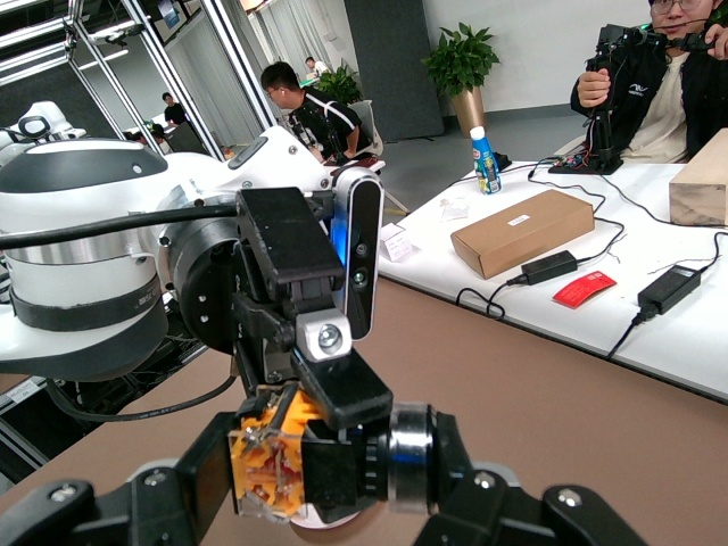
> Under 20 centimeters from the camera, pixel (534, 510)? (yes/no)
yes
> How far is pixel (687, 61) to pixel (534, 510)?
about 166.1 centimeters
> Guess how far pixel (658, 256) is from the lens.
about 88.9 centimeters
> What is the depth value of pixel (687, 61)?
about 130.5 centimeters
